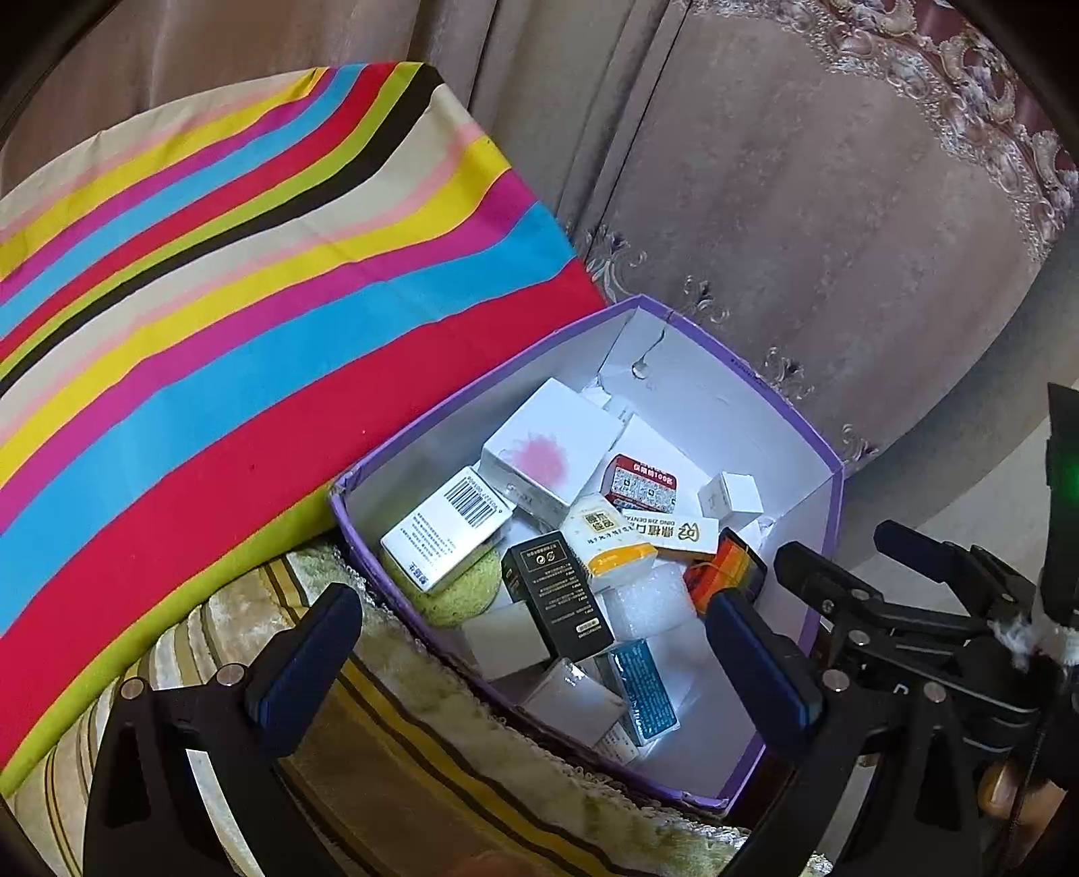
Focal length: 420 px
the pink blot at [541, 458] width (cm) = 3.5
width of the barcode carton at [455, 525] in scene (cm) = 4.4
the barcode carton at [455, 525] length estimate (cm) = 6.7
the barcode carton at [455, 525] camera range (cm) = 22.6
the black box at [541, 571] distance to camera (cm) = 25.5
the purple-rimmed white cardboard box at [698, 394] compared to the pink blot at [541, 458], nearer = pink blot
